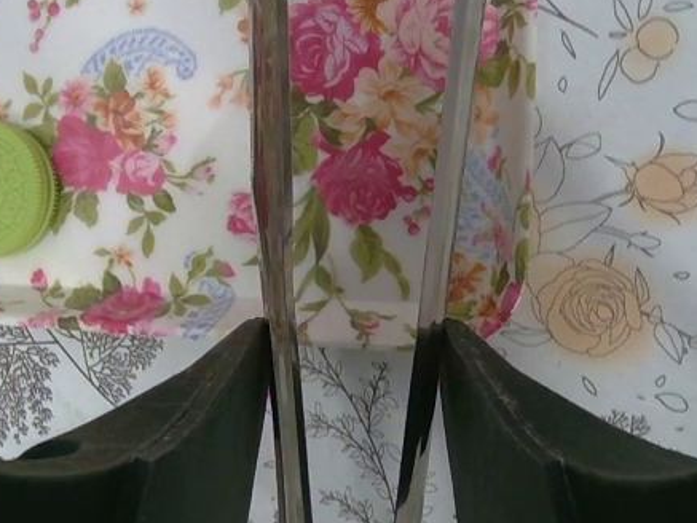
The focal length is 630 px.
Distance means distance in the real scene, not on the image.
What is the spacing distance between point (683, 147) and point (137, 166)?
0.523ft

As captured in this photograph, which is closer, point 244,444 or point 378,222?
point 244,444

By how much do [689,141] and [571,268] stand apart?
0.149 ft

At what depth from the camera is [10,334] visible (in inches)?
8.69

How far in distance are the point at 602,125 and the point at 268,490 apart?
0.149m

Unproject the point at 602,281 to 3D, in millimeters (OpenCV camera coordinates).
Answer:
(70, 5, 172)

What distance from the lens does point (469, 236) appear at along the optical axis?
0.576 ft

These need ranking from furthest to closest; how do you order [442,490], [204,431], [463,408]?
1. [442,490]
2. [463,408]
3. [204,431]

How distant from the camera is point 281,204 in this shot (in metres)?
0.188

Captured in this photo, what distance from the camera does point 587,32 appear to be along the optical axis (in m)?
0.166

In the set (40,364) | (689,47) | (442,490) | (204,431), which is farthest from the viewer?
(40,364)

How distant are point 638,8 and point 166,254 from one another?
15.4cm

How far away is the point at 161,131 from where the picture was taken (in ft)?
0.641

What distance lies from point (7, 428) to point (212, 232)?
0.110 metres

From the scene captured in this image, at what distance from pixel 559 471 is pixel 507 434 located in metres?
0.019

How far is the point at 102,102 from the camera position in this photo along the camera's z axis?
0.199m

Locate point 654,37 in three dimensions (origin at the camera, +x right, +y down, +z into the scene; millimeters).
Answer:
(81, -59, 162)

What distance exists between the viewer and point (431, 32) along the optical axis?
0.173m

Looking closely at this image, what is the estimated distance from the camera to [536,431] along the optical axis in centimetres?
8.1

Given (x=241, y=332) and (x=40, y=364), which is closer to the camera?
(x=241, y=332)

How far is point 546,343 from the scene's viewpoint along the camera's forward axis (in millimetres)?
177

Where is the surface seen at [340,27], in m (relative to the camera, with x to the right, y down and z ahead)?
(-0.002, -0.067, 0.179)

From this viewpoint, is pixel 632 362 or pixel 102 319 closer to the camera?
pixel 632 362
